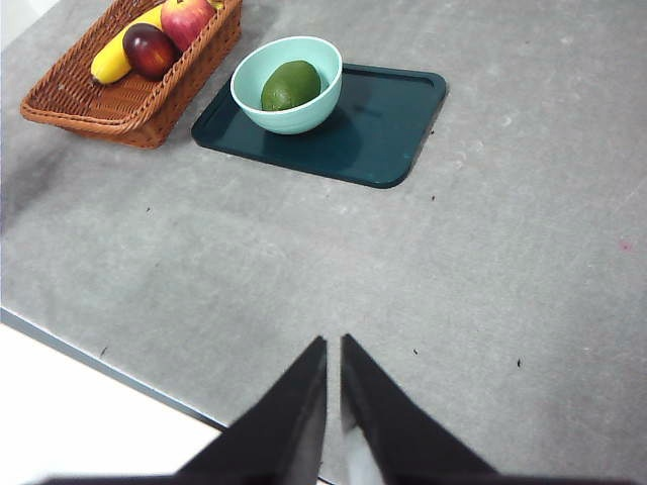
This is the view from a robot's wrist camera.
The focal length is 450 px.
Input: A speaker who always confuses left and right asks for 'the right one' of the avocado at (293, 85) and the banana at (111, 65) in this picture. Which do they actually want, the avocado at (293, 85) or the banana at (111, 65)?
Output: the banana
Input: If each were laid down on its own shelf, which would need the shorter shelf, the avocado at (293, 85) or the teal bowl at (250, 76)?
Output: the avocado
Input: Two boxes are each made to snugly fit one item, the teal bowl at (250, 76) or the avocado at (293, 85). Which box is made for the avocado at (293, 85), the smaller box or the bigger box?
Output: the smaller box
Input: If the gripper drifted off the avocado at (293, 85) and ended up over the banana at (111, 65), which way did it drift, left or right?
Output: left
